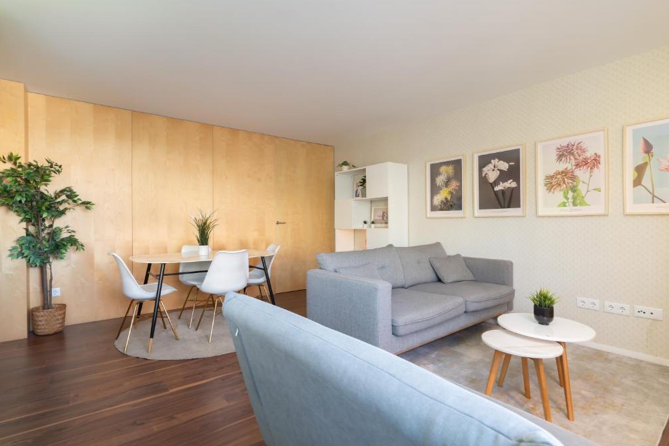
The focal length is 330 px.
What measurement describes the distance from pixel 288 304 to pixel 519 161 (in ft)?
10.6

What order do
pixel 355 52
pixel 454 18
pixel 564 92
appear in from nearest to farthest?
pixel 454 18, pixel 355 52, pixel 564 92

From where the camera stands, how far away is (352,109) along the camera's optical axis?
400 cm

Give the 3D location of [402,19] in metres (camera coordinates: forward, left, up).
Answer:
(2.25, -0.47, 1.39)

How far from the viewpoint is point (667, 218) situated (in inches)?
102

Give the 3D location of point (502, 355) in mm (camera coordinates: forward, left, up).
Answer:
(2005, -1016, -802)

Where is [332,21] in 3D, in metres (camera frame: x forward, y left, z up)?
(2.26, 0.01, 1.38)

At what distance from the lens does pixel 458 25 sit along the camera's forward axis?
2308 mm

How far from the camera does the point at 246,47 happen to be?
8.46 ft

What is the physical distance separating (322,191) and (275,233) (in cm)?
116

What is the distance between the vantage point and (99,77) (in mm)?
3059

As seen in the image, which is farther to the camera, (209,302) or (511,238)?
(209,302)

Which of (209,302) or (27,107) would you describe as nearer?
(27,107)

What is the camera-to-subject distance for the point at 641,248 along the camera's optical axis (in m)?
2.71

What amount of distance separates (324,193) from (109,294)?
133 inches

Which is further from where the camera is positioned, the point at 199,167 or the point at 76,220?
the point at 199,167

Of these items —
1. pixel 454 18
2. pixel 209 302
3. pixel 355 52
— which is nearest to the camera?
pixel 454 18

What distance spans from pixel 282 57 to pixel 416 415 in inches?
110

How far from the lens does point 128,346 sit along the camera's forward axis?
292 centimetres

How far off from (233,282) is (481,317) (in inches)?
91.8

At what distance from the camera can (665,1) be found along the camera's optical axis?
205 centimetres

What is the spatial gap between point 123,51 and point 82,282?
255cm

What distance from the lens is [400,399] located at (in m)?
0.60
